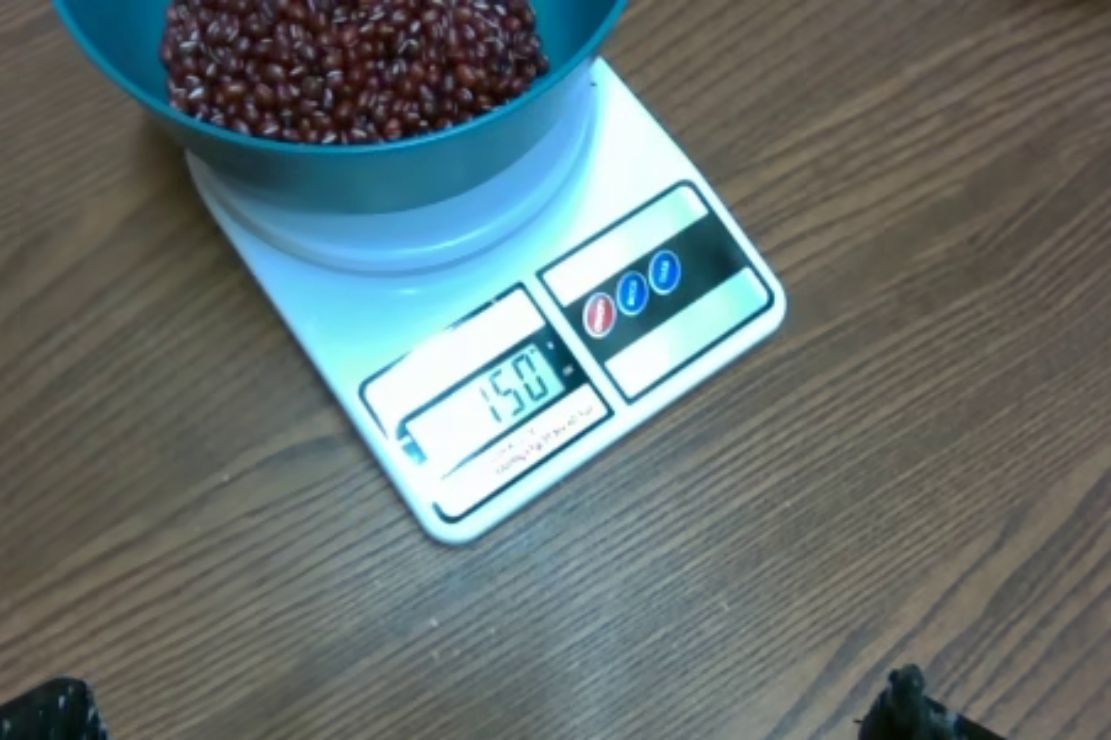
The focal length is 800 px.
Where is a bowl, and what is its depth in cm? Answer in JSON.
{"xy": [396, 175], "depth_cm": 21.5}
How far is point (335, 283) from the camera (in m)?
0.271
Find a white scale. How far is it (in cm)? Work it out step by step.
Location: (510, 315)
Endpoints: (314, 361), (661, 128)
Apparent size = √((661 - 314)² + (361 - 128)²) = 418 px
True size ≈ 15.0 cm
Distance from the camera = focal length · true size / apparent size = 800 · 15.0 / 418 = 28.7 cm
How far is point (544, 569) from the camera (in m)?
0.271
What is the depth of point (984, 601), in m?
0.272
